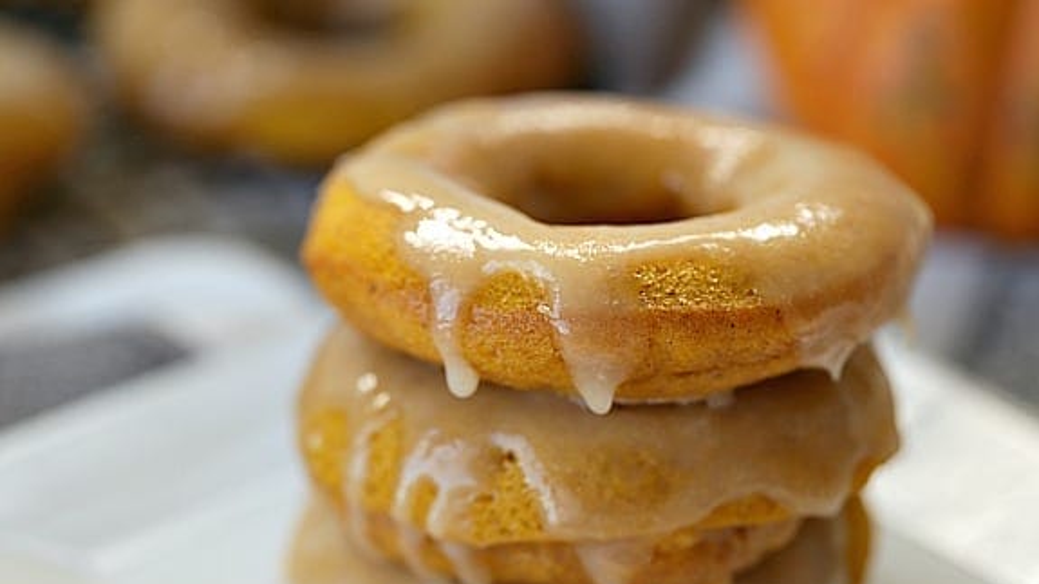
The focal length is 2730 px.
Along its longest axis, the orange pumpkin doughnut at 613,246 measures 0.079 meters.
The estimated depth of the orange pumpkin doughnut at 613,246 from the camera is 0.346 meters.
